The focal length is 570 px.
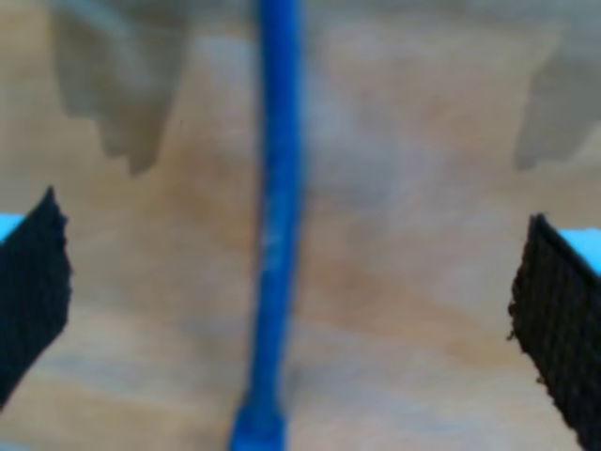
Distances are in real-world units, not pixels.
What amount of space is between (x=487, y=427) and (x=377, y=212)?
69 mm

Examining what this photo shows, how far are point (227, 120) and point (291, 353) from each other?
6.1cm

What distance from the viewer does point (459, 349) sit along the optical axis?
132 mm

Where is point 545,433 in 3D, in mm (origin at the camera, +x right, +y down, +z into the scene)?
(59, 52, 144)

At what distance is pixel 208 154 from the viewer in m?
0.111

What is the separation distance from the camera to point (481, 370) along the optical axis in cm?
13.5

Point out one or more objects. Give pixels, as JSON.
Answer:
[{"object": "cable", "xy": [277, 236]}]

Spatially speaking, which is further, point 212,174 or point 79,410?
point 79,410

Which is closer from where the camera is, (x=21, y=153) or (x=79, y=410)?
(x=21, y=153)

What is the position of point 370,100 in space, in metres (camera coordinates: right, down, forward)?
(0.011, -0.022, 0.102)

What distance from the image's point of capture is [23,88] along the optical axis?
106 mm

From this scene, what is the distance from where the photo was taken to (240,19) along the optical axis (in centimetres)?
9.6

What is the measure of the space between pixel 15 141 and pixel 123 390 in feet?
0.240

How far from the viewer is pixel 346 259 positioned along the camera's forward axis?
0.122 meters

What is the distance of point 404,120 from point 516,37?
0.022 meters

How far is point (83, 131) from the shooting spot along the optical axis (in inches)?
4.35

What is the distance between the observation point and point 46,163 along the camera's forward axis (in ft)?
0.376
